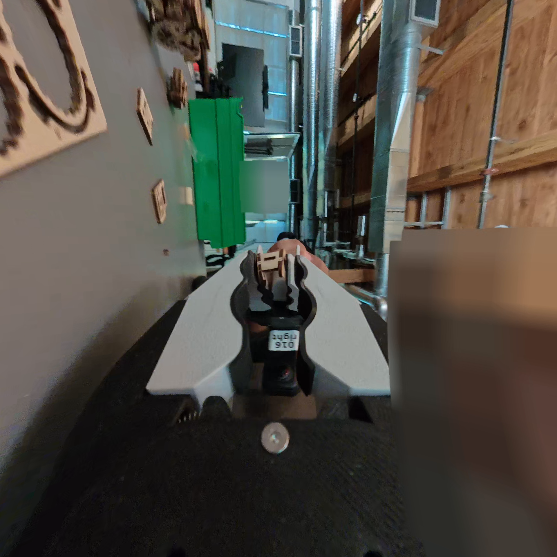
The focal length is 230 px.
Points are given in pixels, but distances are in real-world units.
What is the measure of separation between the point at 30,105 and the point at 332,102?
5.747 meters

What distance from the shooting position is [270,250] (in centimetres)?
28.9

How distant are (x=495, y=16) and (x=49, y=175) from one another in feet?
11.780

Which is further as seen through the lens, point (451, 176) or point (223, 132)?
point (451, 176)

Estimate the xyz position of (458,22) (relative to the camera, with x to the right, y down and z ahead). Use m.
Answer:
(2.006, -2.855, 2.609)

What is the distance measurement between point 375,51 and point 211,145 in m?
5.132

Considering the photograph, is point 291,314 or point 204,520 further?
point 291,314

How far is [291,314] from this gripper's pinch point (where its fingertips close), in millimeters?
133

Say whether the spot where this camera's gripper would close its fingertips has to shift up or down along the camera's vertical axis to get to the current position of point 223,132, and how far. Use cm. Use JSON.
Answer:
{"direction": "up", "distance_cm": 27.3}

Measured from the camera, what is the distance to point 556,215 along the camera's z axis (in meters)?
1.936

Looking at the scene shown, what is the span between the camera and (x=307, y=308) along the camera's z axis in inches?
4.00

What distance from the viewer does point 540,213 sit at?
6.679ft

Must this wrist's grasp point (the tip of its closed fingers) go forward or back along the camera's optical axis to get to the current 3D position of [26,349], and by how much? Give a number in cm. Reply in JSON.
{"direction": "back", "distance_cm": 8.7}

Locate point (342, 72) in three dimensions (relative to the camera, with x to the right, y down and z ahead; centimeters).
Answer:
(125.2, -403.3, 457.3)

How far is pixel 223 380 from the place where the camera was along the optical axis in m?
0.068

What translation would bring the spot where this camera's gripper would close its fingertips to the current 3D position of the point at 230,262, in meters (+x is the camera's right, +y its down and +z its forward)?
(-0.025, 0.006, -0.032)

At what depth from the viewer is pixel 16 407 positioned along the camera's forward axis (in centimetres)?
6.2

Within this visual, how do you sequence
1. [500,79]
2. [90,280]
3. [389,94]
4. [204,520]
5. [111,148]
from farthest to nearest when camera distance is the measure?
[389,94]
[500,79]
[111,148]
[90,280]
[204,520]

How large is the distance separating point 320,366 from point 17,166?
4.05 inches

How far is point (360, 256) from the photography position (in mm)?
3255

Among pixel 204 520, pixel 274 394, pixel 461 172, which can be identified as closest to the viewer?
pixel 204 520

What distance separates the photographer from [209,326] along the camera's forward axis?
83 mm

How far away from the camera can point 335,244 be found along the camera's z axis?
4590 millimetres

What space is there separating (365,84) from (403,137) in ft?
8.444

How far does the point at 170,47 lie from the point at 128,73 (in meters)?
0.108

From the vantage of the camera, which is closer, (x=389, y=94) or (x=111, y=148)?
(x=111, y=148)

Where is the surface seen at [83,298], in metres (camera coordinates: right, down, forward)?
(-0.078, 0.008, 0.094)
